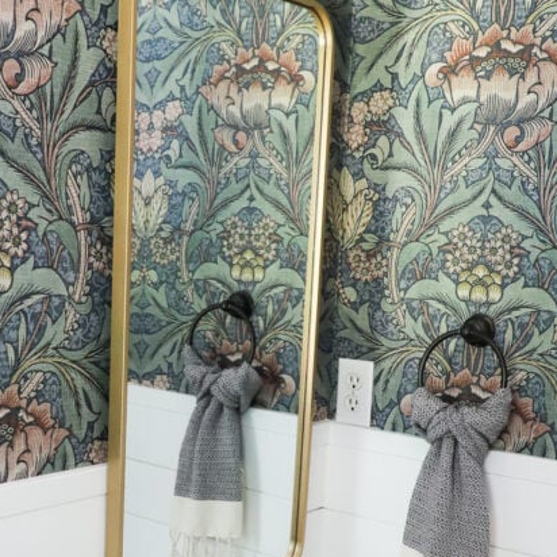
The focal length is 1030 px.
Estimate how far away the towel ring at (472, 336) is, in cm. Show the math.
Opposite edges: (417, 369), (507, 368)
True size ≈ 15.1 cm
Size in the image = sqrt((507 - 417)^2 + (369 - 368)^2) = 90 px
Distance = focal length * true size / size in the image = 1030 * 15.1 / 90 = 172.8 cm
